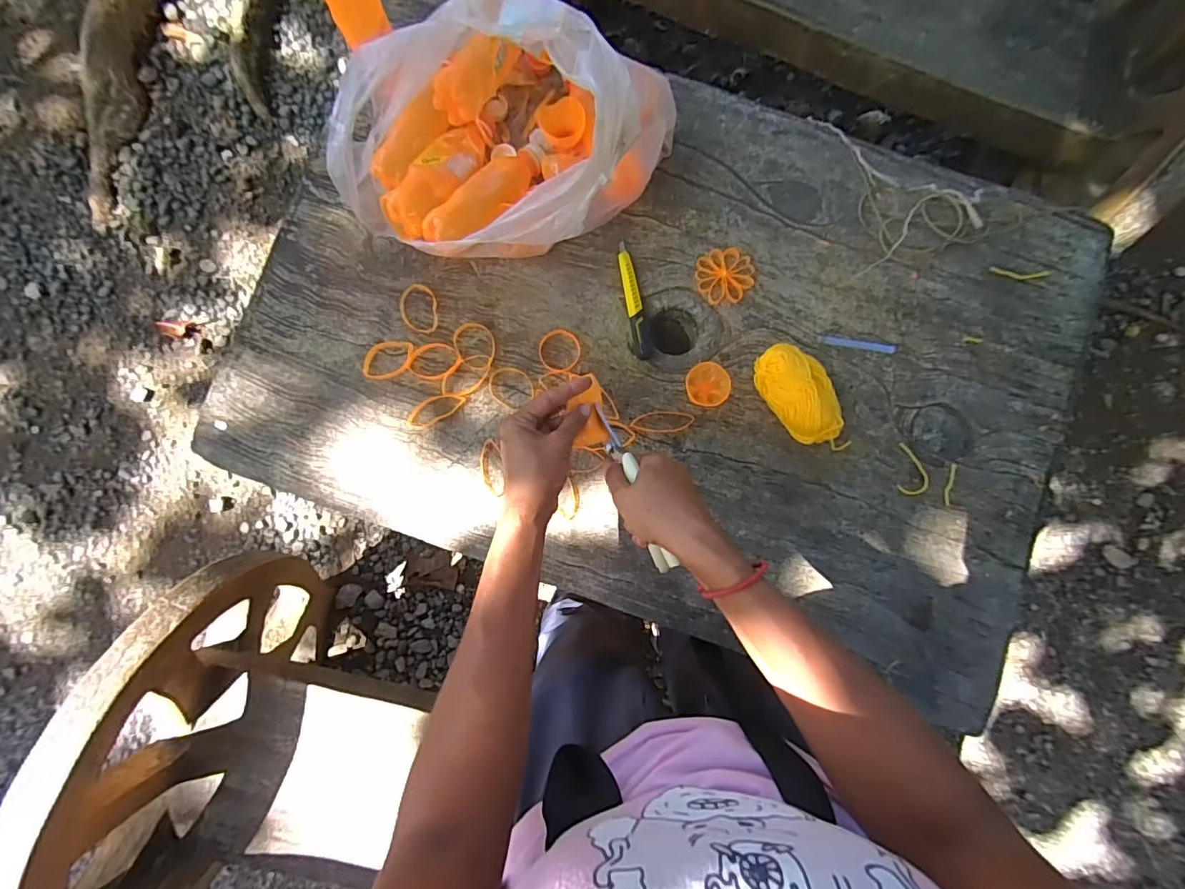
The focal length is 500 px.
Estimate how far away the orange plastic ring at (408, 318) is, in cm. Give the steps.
Opposite edges: (419, 283), (419, 333)
Actual span ~ 5.7 cm
Span in the image = 333 - 283 = 50 px
Distance = focal length * actual span / span in the image = 500 * 5.7 / 50 = 57.0 cm
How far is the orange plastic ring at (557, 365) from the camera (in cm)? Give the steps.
Opposite edges: (559, 328), (559, 374)
Actual span ~ 5.2 cm
Span in the image = 374 - 328 = 46 px
Distance = focal length * actual span / span in the image = 500 * 5.2 / 46 = 56.5 cm
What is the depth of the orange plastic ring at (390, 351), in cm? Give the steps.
Opposite edges: (363, 361), (413, 361)
Actual span ~ 5.6 cm
Span in the image = 413 - 363 = 50 px
Distance = focal length * actual span / span in the image = 500 * 5.6 / 50 = 56.0 cm
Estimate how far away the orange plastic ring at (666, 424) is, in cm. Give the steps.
Opposite edges: (630, 423), (693, 423)
Actual span ~ 7.2 cm
Span in the image = 693 - 630 = 63 px
Distance = focal length * actual span / span in the image = 500 * 7.2 / 63 = 57.1 cm
